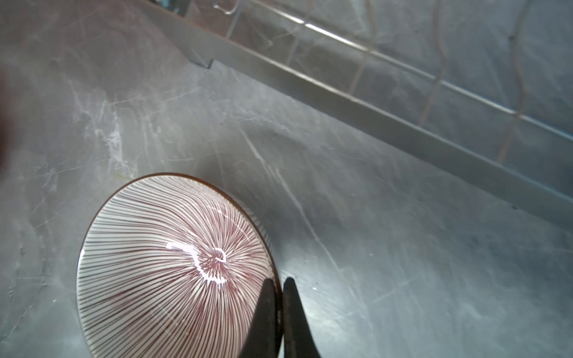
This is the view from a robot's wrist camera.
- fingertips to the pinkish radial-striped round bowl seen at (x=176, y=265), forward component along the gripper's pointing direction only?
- approx. 36 millimetres
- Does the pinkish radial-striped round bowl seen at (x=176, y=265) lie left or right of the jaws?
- left
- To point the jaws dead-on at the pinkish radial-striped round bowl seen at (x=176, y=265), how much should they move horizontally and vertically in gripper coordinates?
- left 73 millimetres, down 27 millimetres
